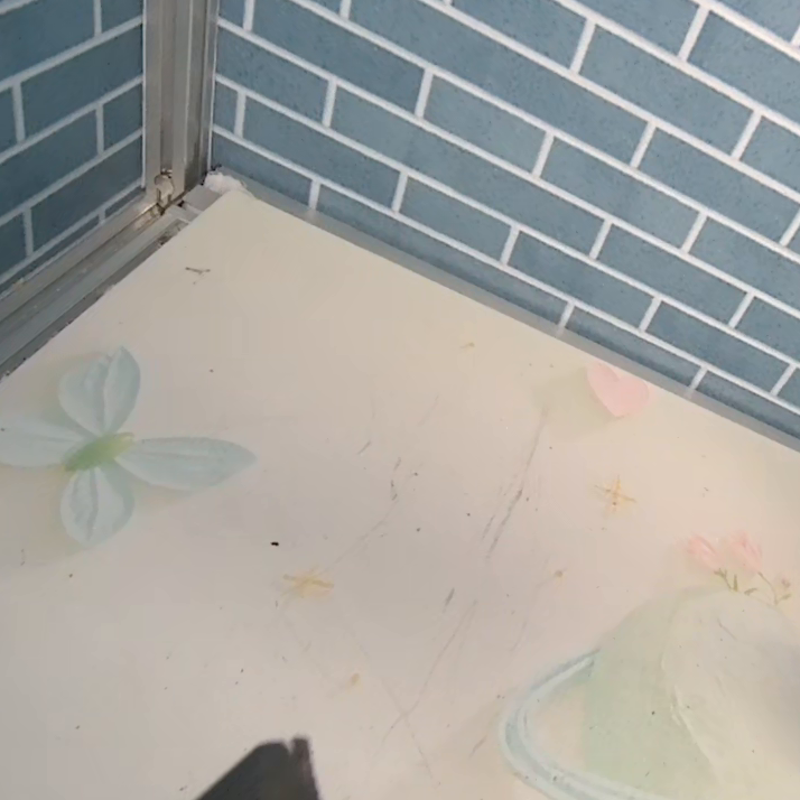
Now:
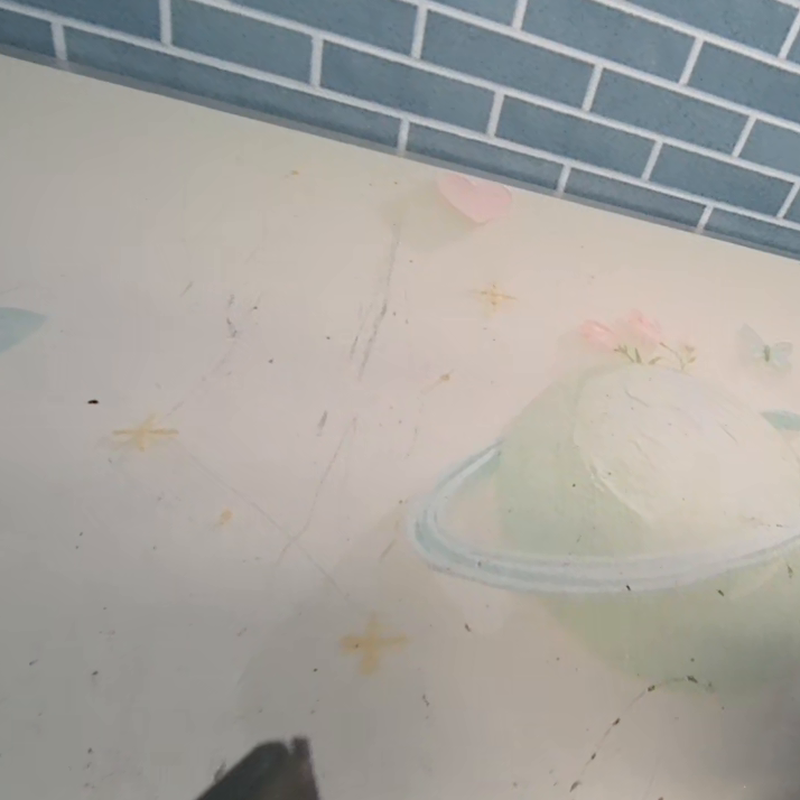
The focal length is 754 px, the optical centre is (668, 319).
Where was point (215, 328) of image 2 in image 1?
[380, 489]
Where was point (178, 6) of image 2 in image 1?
[412, 186]
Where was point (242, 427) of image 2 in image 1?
[384, 592]
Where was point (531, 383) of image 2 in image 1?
[632, 595]
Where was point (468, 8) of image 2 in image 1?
[647, 229]
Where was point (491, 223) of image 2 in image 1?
[625, 419]
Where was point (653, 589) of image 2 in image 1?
out of view
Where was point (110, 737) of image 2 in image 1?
out of view
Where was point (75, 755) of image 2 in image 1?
out of view
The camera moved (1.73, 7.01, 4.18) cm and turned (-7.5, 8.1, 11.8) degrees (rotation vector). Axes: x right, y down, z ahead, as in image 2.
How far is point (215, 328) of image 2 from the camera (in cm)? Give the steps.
In image 1: (380, 489)
Lens distortion: small, but non-square pixels can throw off triangulation
Depth by eye: about 38.0 cm
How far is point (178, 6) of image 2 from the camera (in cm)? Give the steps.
In image 1: (412, 186)
Lens distortion: small, but non-square pixels can throw off triangulation
Depth by eye: about 47.3 cm
